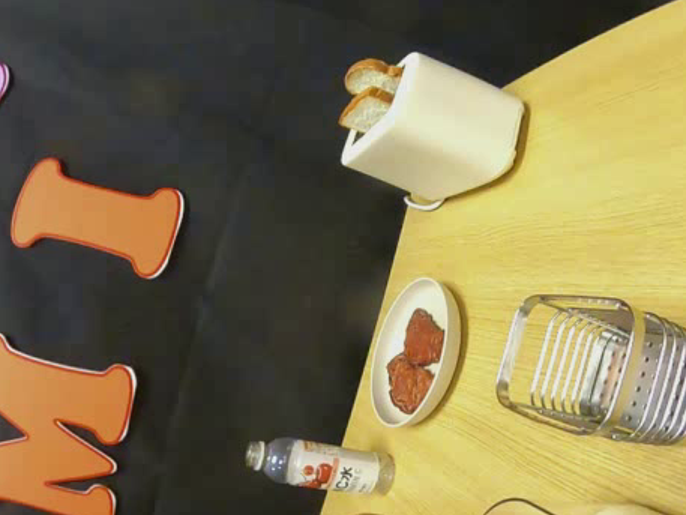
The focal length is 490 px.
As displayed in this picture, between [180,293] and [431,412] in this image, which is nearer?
[431,412]

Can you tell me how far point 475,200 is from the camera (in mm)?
612

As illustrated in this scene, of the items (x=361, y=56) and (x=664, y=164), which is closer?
(x=664, y=164)

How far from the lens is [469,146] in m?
0.48

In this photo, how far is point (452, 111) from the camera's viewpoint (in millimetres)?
472

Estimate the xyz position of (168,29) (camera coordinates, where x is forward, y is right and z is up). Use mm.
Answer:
(791, -324, 518)

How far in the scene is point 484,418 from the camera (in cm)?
45.6

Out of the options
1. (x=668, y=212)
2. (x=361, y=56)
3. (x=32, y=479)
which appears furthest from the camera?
(x=361, y=56)

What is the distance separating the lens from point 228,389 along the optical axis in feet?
2.52

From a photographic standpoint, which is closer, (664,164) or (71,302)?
(664,164)

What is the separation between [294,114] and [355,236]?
27.6cm

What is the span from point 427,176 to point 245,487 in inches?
26.39

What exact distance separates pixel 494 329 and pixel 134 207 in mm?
605

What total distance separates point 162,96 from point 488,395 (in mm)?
754

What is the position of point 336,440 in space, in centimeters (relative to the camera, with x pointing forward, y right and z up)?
(81.1, -0.9, -37.5)

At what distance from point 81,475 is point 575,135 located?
0.94 meters

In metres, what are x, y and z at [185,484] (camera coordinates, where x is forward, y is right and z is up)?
(0.732, -0.284, -0.451)

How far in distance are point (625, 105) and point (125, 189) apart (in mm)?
730

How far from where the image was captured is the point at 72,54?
2.435 feet

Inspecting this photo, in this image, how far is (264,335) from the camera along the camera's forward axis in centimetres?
79.4

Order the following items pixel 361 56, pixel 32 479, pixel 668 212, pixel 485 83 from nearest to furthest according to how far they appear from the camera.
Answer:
pixel 668 212 < pixel 485 83 < pixel 32 479 < pixel 361 56

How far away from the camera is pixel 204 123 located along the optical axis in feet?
2.61

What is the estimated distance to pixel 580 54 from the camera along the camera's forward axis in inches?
16.99
